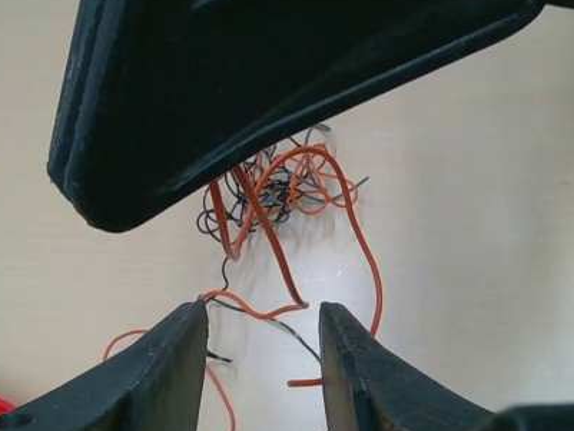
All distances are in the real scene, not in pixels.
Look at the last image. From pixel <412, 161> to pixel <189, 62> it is 0.305 meters.
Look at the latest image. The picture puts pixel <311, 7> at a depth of 0.086 meters.
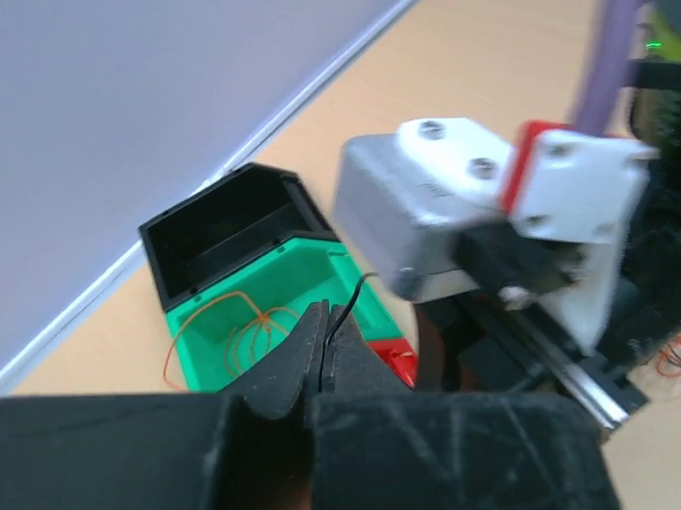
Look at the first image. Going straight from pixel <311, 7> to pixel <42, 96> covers 0.442 meters.
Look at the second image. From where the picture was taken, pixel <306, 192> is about 0.501 meters away.
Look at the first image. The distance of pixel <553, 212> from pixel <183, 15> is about 0.308 meters.
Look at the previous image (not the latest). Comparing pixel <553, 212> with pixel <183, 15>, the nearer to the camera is pixel <183, 15>.
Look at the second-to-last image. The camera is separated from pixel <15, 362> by 0.335 meters.
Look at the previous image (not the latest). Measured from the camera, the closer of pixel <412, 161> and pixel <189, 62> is pixel <189, 62>.
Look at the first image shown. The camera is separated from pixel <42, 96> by 0.470 meters.
